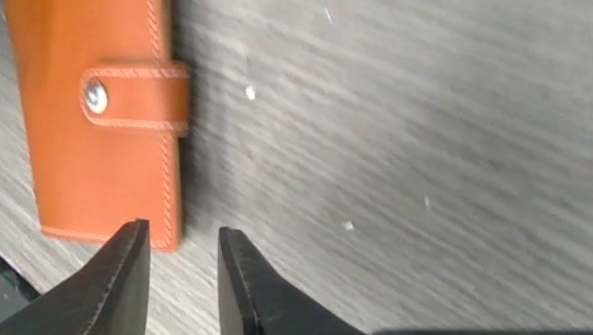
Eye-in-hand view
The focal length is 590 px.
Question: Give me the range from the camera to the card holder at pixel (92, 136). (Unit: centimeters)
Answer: 19.7 cm

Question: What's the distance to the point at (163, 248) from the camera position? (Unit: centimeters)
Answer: 18.7 cm

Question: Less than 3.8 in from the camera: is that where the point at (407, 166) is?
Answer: no

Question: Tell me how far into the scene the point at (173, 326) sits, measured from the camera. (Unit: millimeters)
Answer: 213 mm

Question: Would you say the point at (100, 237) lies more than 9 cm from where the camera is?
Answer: yes

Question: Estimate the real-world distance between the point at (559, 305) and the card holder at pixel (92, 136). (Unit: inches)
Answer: 5.7 in

